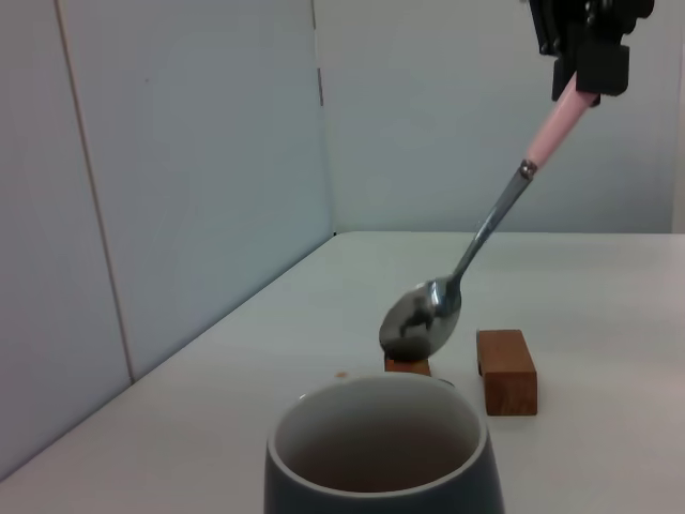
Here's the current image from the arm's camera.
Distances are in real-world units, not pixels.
Q: Can you estimate how far pixel <299, 310> is from pixel <252, 61>? A rough figure will do.
A: About 10 inches apart.
Q: What is the depth value of pixel <79, 281>? A rough figure will do.
A: 17 inches, roughly.
Q: the depth at pixel <306, 259>? A rough figure will do.
A: I'd say 29 inches.
Q: Distance from camera: which is greater, pixel <252, 61> or pixel <565, 326>?
A: Pixel <252, 61> is deeper.
Q: how far pixel <539, 496> from pixel <79, 281>
A rough figure will do.
A: Straight line: 12 inches.
Q: Guess how far pixel <522, 208> is from the lens. A rough figure will do.
A: Estimated at 30 inches.
Q: Range to pixel <539, 496>? A rough figure will do.
A: Around 13 inches.
Q: How far away from the viewer does pixel <299, 310> sit? A rough figure will do.
A: Around 23 inches.
